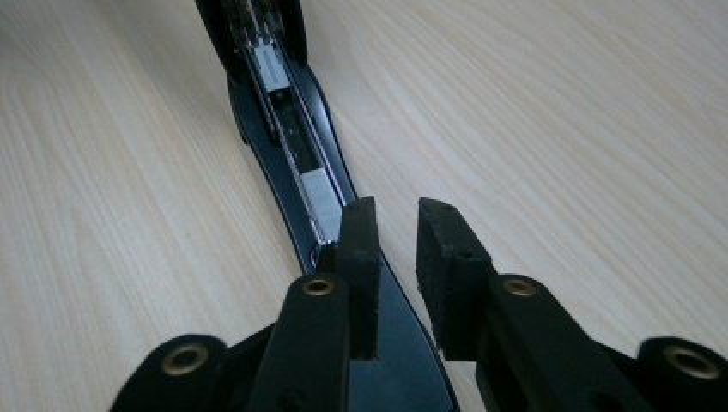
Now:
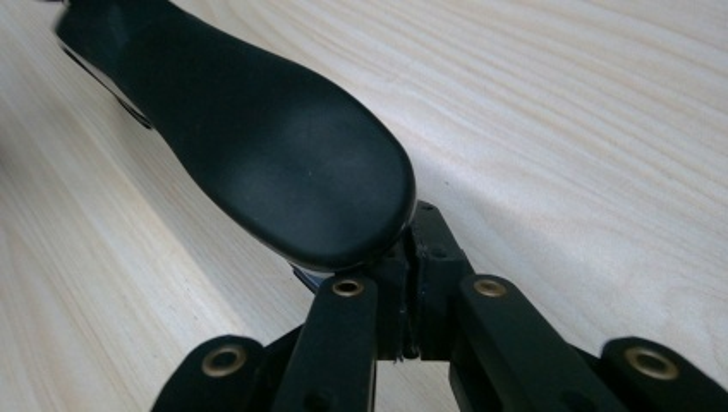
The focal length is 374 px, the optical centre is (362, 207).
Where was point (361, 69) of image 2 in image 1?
[473, 171]
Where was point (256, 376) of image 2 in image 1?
on the gripper
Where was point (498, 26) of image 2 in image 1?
[594, 173]
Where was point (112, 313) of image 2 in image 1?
hidden
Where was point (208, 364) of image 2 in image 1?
on the gripper
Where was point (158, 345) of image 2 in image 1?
hidden
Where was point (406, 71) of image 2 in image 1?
[512, 187]
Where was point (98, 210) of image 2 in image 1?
[191, 229]
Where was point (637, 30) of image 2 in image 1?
[699, 217]
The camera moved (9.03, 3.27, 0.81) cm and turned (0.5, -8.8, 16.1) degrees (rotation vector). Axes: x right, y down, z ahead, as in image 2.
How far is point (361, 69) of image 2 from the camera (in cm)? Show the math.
Same point in image 1: (473, 171)
Lens distortion: small
With the camera's turn undone = (473, 171) rotated by (-0.5, 8.8, -16.1) degrees = (523, 133)
Disparity in x = 523 - 361 = 162 px
Pixels from centre = 523 - 362 = 161 px
Depth = (focal length × move right - pixels from centre × move ahead) / disparity = (374 × 9.03 - 161 × 0.81) / 162 = (3377.22 - 130.41) / 162 = 3246.81 / 162 = 20.0 cm
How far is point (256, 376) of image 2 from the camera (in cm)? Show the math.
Same point in image 1: it moves with the camera, so can't triangulate
Estimated depth ≈ 5.6 cm
